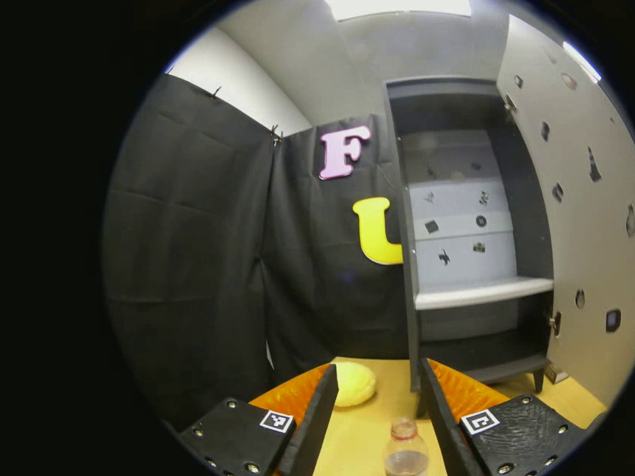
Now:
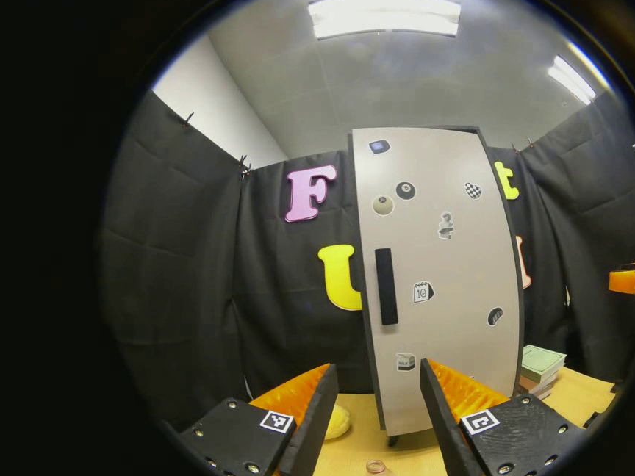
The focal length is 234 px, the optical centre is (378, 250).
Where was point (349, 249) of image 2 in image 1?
[385, 202]
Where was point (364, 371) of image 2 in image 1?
[397, 332]
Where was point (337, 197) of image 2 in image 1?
[372, 154]
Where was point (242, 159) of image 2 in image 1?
[273, 128]
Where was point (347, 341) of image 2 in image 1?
[380, 299]
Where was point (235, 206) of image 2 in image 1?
[267, 169]
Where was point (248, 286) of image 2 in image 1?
[278, 244]
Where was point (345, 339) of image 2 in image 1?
[378, 296]
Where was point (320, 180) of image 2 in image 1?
[353, 140]
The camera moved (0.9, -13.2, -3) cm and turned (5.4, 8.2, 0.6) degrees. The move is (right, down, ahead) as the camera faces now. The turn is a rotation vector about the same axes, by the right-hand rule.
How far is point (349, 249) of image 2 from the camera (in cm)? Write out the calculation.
Same point in image 1: (385, 202)
Lens distortion: too large to triangulate
Depth ≈ 99.1 cm
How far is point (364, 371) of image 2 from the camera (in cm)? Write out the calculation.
Same point in image 1: (397, 332)
Lens distortion: too large to triangulate
Depth ≈ 85.8 cm
